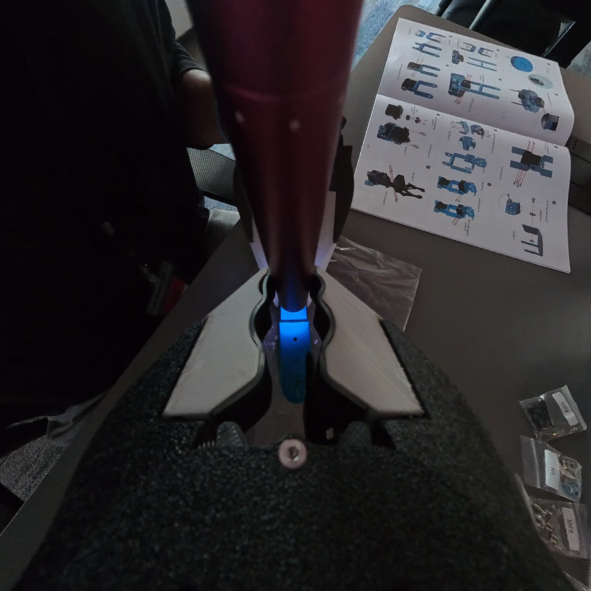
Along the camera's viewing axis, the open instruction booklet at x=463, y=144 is 13.8 inches out.
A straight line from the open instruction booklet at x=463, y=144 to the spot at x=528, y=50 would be 49.9 inches long.
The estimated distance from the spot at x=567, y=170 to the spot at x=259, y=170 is 20.0 inches.
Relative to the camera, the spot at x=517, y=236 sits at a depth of 12.4 inches.
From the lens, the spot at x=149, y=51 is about 7.4 inches away.
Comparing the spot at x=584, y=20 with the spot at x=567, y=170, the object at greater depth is the spot at x=584, y=20.
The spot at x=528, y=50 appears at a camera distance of 40.2 inches.
